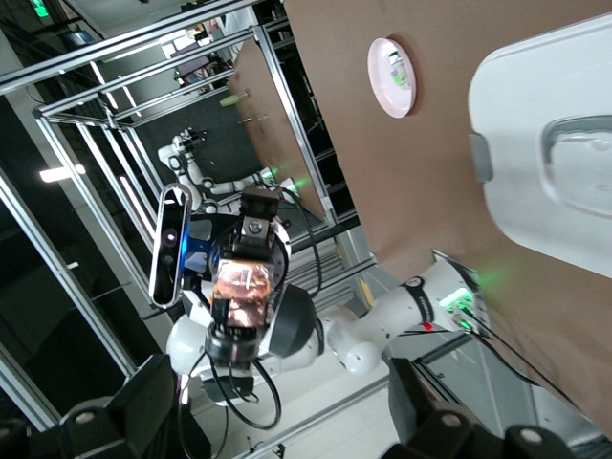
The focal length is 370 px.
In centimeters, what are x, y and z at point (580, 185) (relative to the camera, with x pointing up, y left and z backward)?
(4.3, -26.2, -35.3)

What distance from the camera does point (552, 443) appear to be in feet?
0.307

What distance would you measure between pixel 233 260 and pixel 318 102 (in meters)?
1.295

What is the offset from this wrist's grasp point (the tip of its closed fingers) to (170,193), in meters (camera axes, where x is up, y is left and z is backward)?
(0.095, 0.120, -0.186)

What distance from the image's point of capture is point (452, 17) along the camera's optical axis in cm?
62.4

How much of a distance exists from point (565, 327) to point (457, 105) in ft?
1.535

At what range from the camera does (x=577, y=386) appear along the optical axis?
73.2cm

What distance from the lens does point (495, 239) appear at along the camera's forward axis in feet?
2.551

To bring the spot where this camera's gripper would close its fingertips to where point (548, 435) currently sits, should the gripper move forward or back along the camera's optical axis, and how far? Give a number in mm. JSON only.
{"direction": "back", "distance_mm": 69}

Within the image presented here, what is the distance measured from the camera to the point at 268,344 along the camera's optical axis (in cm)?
48.4

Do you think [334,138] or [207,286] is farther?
[334,138]

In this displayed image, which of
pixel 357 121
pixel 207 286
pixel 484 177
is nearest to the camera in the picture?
pixel 207 286

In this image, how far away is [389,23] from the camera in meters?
0.803

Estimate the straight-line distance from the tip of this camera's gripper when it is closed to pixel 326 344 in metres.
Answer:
0.831

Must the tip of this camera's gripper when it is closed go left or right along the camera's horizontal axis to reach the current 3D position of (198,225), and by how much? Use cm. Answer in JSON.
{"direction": "left", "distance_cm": 10.2}

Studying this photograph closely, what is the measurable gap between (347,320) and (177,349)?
0.514 metres

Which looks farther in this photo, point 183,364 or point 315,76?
point 315,76

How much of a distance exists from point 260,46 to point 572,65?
6.459 ft

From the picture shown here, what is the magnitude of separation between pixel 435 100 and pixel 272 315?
573 mm

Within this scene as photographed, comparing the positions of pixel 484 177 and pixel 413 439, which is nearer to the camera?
pixel 413 439

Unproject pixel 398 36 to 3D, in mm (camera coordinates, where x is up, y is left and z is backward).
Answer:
(419, -194, -793)

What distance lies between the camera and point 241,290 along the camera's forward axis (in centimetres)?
31.0

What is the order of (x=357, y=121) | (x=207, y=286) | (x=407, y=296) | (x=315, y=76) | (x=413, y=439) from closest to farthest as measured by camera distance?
(x=413, y=439) < (x=207, y=286) < (x=407, y=296) < (x=357, y=121) < (x=315, y=76)

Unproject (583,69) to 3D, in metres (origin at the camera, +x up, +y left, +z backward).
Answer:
(0.134, -0.228, -0.303)

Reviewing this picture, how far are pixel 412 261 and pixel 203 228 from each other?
1.016m

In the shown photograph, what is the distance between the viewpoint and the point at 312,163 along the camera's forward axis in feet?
7.346

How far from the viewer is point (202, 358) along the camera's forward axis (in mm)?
516
